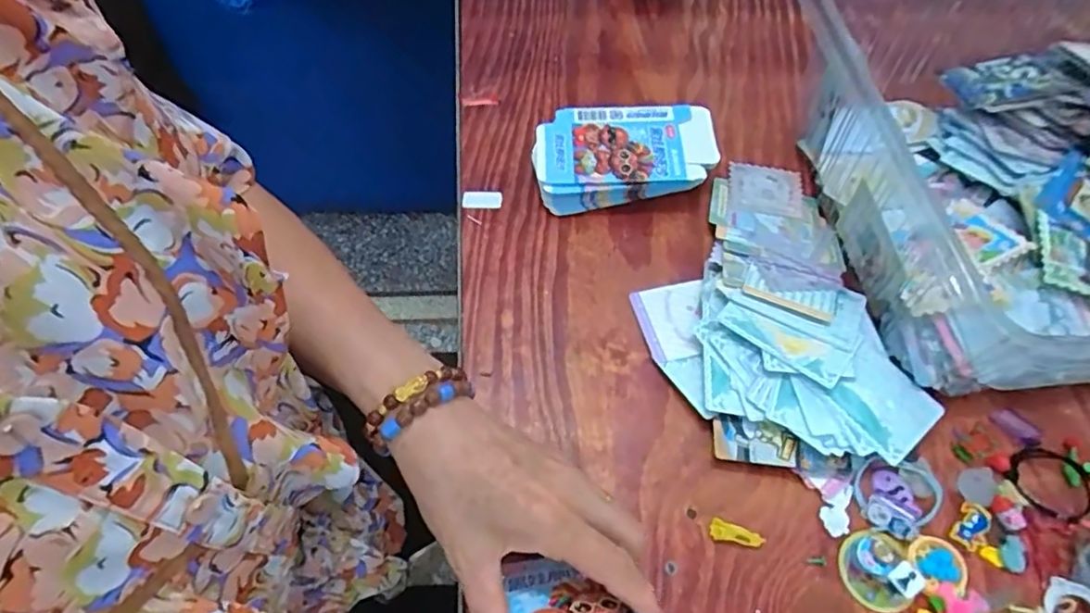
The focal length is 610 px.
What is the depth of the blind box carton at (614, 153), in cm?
52.1
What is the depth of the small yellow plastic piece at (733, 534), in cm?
37.5
